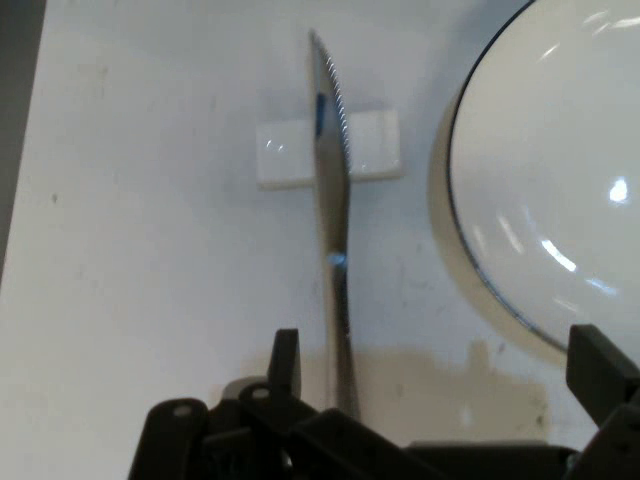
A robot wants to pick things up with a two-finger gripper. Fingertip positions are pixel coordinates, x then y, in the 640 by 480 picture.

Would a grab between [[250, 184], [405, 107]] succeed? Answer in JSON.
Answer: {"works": true}

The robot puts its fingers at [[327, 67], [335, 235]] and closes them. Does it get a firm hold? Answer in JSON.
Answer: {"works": false, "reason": "slips"}

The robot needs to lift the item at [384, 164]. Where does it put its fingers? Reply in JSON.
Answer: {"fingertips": [[250, 139], [417, 162]]}

